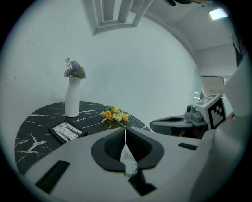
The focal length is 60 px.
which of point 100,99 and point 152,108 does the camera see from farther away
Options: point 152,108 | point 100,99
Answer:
point 152,108
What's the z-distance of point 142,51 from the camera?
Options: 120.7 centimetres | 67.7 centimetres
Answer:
67.7 centimetres
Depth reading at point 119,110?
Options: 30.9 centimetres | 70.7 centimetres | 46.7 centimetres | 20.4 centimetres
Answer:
70.7 centimetres
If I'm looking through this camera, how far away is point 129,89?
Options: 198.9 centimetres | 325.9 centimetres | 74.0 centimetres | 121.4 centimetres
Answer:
74.0 centimetres
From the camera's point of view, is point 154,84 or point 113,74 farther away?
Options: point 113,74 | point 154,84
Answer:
point 154,84
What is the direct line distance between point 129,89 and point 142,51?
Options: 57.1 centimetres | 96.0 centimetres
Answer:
57.1 centimetres
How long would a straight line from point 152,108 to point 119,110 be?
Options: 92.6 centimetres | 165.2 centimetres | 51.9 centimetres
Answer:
51.9 centimetres
